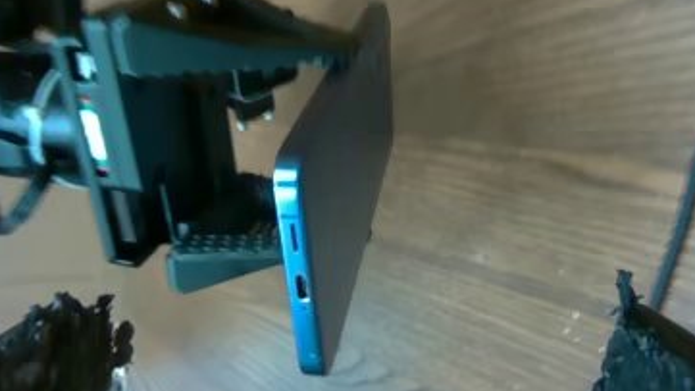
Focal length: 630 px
The phone: nearer than 20cm to the end effector's fingertips? Yes or no?
Yes

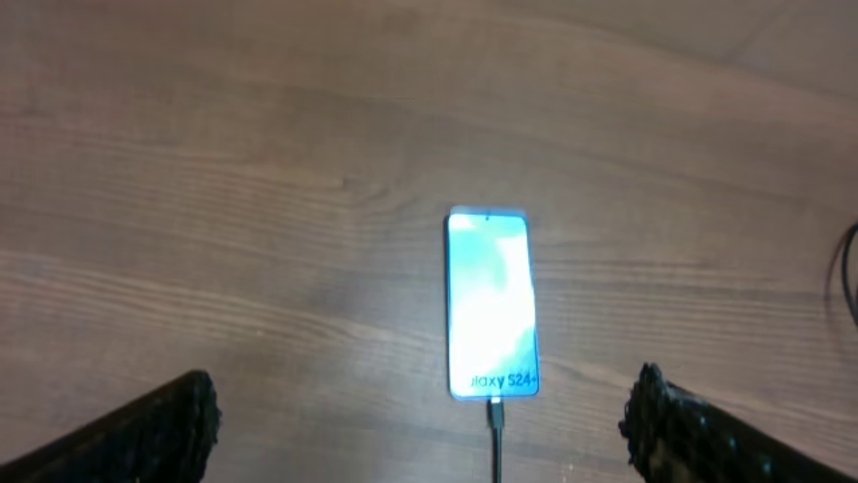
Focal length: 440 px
The phone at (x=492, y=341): nearer than 20cm to the end effector's fingertips? Yes or no?
No

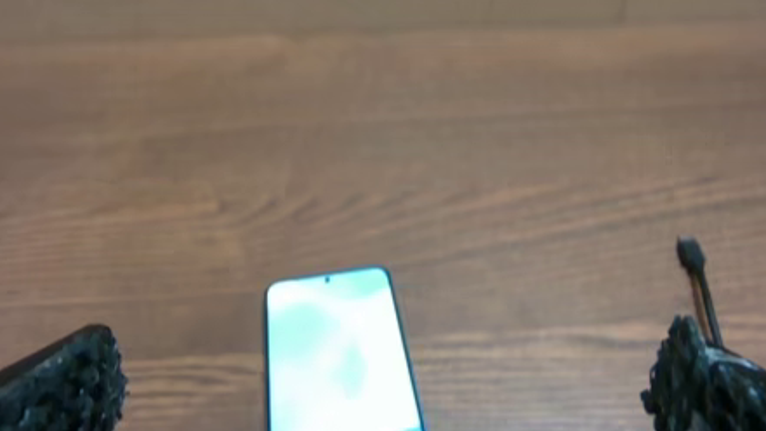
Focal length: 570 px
The phone: nearer than 43cm to the end effector's fingertips? Yes or no?
Yes

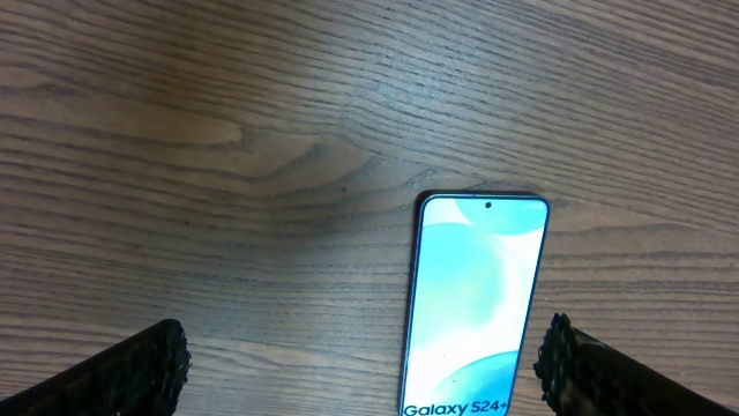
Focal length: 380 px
The phone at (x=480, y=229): nearer than 8cm to the end effector's fingertips? Yes or no?
No

